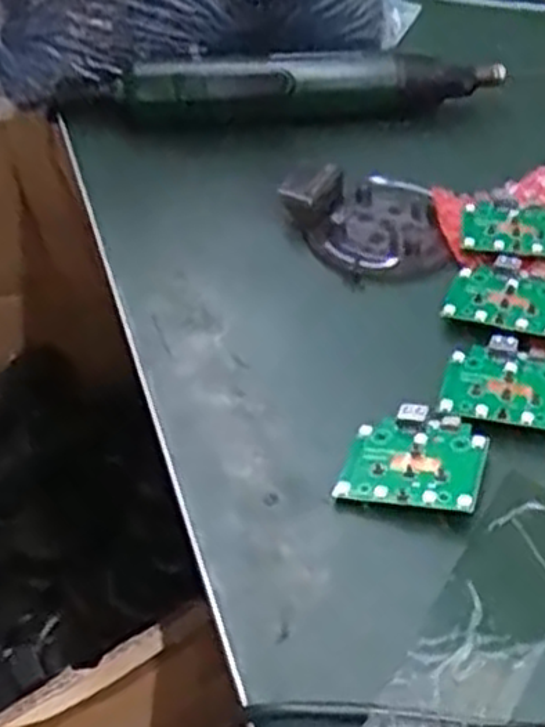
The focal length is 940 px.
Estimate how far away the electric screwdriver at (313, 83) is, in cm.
59.9
